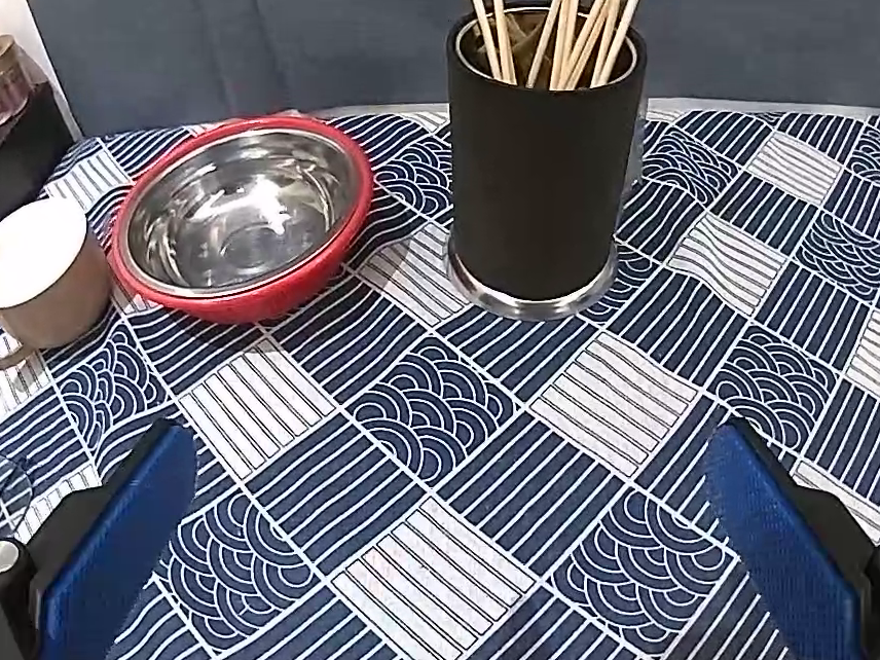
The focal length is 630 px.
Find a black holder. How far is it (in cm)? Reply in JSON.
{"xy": [538, 154], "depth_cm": 31.6}
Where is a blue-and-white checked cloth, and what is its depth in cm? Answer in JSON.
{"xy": [451, 619], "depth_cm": 27.2}
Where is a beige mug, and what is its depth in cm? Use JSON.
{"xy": [40, 276], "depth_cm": 35.0}
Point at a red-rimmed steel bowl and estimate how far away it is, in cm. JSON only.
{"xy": [246, 215], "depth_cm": 44.5}
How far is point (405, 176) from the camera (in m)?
0.498
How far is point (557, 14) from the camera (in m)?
0.356
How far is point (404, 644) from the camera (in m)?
0.263
